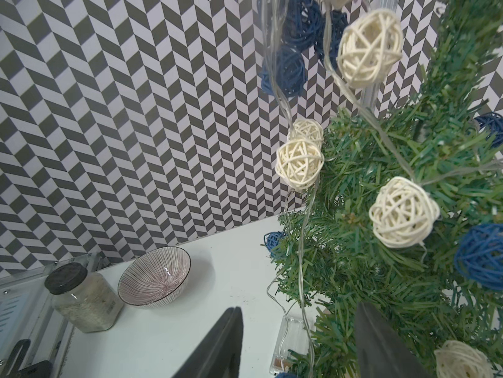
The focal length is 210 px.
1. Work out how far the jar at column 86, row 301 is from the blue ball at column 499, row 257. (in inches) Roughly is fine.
The distance of the jar at column 86, row 301 from the blue ball at column 499, row 257 is about 18 in.
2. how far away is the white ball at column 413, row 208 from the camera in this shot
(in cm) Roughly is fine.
The white ball at column 413, row 208 sits 11 cm from the camera.
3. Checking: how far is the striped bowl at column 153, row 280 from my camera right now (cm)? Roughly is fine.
The range from the camera to the striped bowl at column 153, row 280 is 40 cm.
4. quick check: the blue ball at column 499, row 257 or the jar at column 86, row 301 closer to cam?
Comparing how far the blue ball at column 499, row 257 and the jar at column 86, row 301 are from the camera, the nearer is the blue ball.
